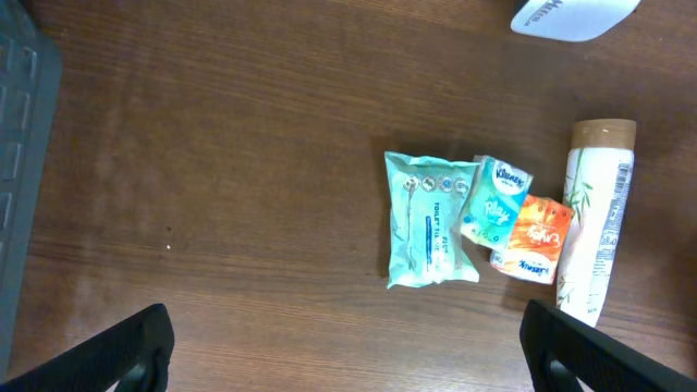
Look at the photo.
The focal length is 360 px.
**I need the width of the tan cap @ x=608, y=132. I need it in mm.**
~25 mm.

